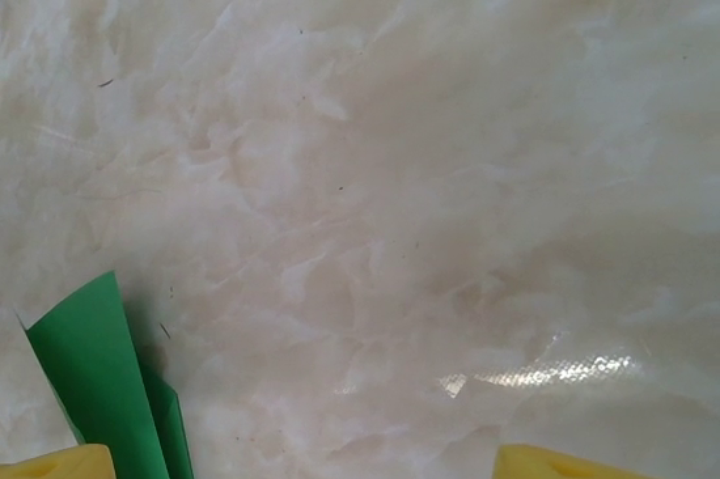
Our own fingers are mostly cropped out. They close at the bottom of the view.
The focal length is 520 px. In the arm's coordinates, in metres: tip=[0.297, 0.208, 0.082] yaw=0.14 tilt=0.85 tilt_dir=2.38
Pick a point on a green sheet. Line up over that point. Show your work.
Green sheet: at (115, 401)
Where the gripper would land: (448, 429)
Error right in the picture: about -0.137 m
Error up in the picture: about 0.005 m
Picture right, in the arm's axes = (cos(yaw), sin(yaw)) = (cos(0.14), sin(0.14)) = (0.990, 0.140)
Picture up, in the arm's axes = (-sin(yaw), cos(yaw)) = (-0.140, 0.990)
Move = error right * picture right + error up * picture up = -0.137 * (0.990, 0.140) + 0.005 * (-0.140, 0.990) = (-0.136, -0.014) m
Goal = tip + move = (0.297, 0.208) + (-0.136, -0.014) = (0.161, 0.194) m
Length of the move = sqrt((-0.136)^2 + (-0.014)^2) = 0.137 m
Lined up already (within 0.02 m)? 0.137 >= 0.02, so no
